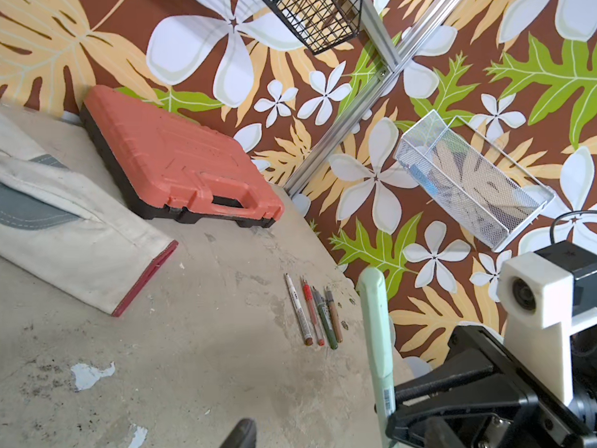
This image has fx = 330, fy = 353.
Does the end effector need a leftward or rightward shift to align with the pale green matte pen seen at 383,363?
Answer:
I'd say right.
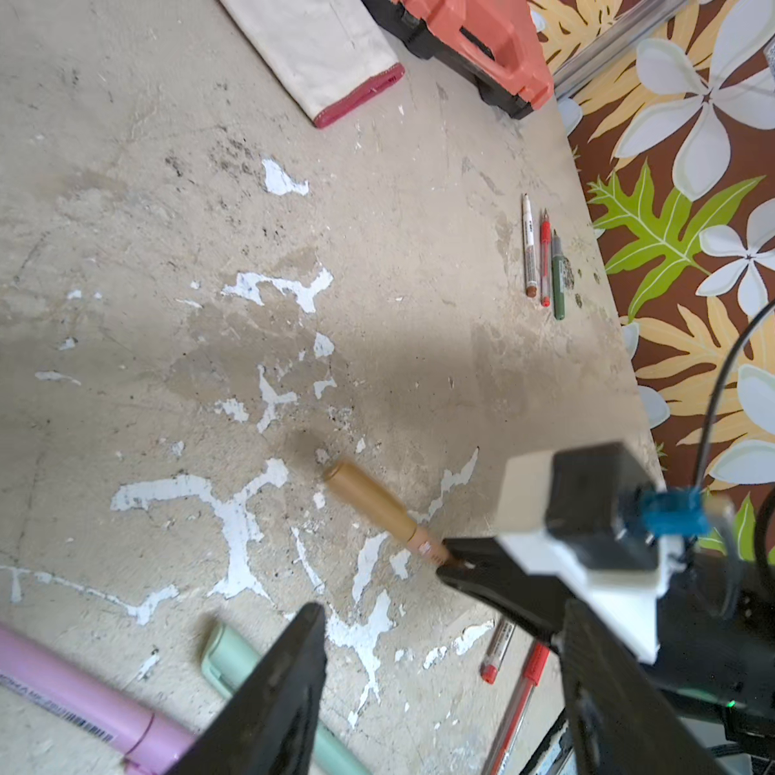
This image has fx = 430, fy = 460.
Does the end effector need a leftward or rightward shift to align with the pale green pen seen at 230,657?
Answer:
I'd say left.
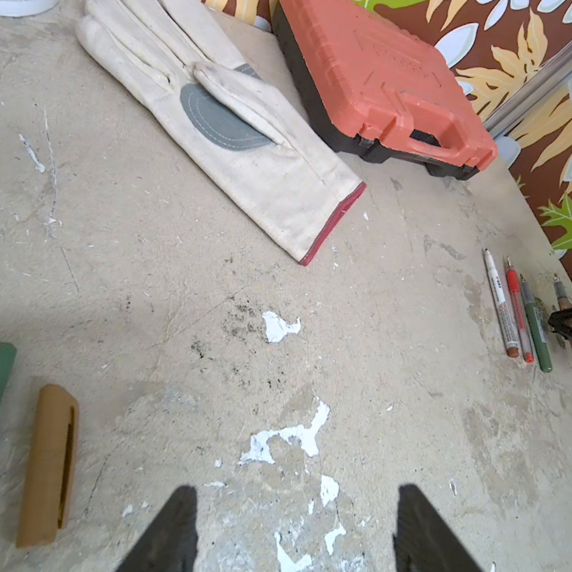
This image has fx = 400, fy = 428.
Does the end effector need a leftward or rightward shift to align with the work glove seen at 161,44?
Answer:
I'd say left.
